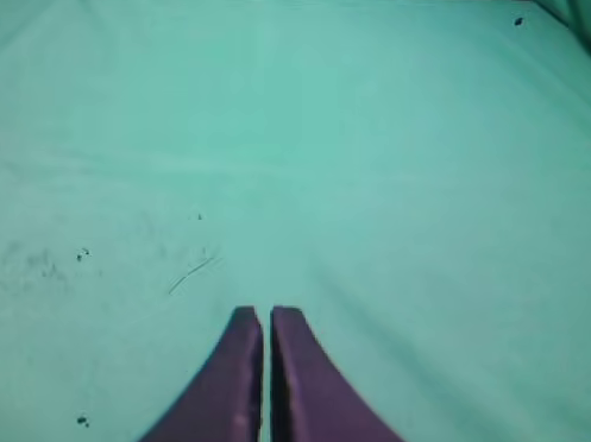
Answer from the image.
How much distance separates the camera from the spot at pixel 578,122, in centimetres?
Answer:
Looks like 45.2 centimetres.
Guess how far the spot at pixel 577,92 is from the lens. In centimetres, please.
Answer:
Looks like 48.8 centimetres.
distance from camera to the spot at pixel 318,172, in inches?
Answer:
Approximately 15.5 inches.
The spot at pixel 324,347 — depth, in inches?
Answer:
Somewhere near 11.3 inches.
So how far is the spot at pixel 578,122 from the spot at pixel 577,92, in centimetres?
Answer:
Around 5.1 centimetres, point to point.
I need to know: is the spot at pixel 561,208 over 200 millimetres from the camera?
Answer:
Yep
